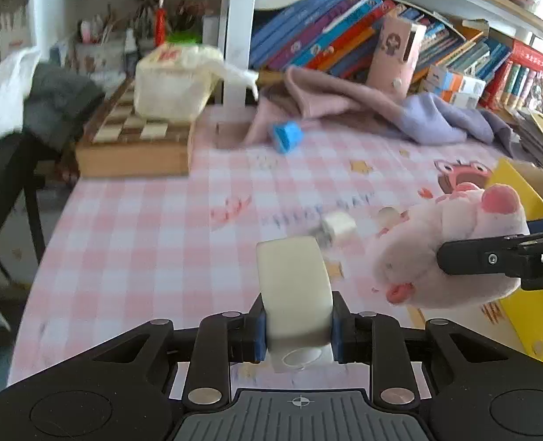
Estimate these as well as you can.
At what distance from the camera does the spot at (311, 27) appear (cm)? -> I'd say 55cm.
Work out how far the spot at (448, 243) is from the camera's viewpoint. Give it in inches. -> Close to 6in.
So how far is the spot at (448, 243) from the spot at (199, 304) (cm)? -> Just about 20cm.
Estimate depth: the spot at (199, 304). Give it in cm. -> Somewhere near 27cm.
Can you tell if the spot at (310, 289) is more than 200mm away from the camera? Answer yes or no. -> no
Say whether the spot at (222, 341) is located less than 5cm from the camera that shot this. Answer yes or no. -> no
